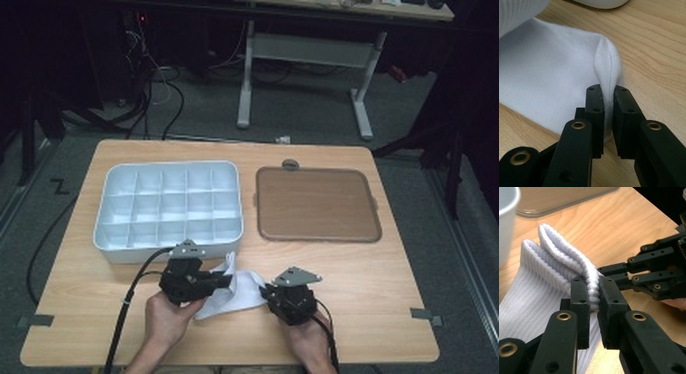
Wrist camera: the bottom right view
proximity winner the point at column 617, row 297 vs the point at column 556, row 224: The point at column 617, row 297.
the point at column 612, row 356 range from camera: 25.7 centimetres.
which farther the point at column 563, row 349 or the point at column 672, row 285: The point at column 672, row 285.
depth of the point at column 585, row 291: 9.2 centimetres.
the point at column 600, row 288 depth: 10.5 centimetres.
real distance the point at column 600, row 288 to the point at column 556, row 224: 28.0 centimetres.
